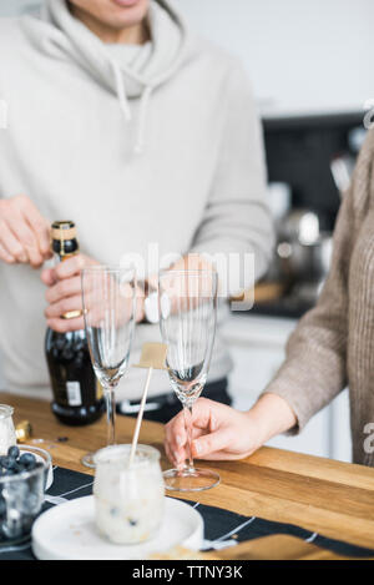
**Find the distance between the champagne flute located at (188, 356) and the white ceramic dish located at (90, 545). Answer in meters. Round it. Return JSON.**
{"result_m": 0.24}

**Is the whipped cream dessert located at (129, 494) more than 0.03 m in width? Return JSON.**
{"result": true}

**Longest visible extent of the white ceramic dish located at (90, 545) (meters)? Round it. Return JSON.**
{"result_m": 0.16}

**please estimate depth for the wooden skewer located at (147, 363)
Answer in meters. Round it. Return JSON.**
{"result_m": 1.07}

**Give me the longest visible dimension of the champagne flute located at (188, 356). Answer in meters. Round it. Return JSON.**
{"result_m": 0.23}

